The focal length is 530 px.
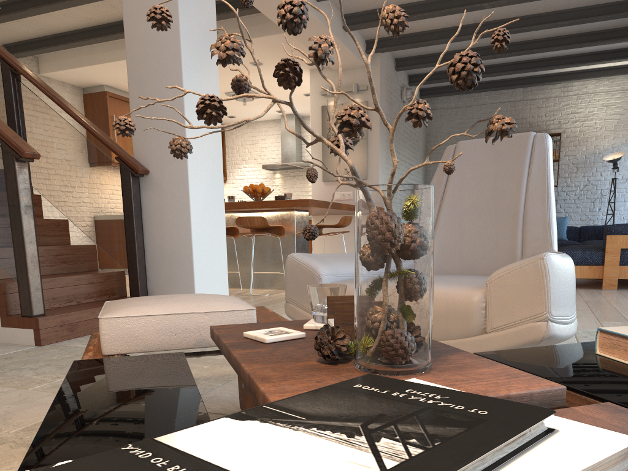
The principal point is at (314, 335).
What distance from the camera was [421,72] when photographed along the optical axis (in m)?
8.37

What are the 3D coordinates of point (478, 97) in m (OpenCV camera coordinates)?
(2.97, -4.29, 9.65)

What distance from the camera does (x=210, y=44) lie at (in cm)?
372

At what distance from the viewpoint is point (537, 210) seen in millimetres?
2109

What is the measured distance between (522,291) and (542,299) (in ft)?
0.20

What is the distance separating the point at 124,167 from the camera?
3.65 meters

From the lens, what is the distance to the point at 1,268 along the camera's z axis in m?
3.28

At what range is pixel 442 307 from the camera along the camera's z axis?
165 cm

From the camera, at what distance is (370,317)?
2.57ft

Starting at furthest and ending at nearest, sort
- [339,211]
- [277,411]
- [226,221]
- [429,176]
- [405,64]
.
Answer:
[429,176] > [405,64] > [339,211] > [226,221] > [277,411]

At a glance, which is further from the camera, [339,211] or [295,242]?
[339,211]

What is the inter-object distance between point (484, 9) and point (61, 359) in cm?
598

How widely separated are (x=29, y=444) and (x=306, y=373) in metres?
1.15

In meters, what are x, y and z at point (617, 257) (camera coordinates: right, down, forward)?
(2.94, -0.75, 5.18)

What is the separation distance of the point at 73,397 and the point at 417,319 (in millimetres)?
625

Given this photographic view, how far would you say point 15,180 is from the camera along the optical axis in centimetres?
285

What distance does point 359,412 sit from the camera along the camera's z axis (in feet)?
1.37

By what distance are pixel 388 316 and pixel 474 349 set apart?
3.07ft

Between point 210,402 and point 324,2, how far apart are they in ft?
17.2

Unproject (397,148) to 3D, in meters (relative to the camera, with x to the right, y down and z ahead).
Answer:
(1.26, -2.82, 8.08)

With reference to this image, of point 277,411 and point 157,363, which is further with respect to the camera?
point 157,363

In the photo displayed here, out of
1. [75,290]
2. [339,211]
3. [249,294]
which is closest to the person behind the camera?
[75,290]

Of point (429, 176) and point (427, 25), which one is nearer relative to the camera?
point (427, 25)
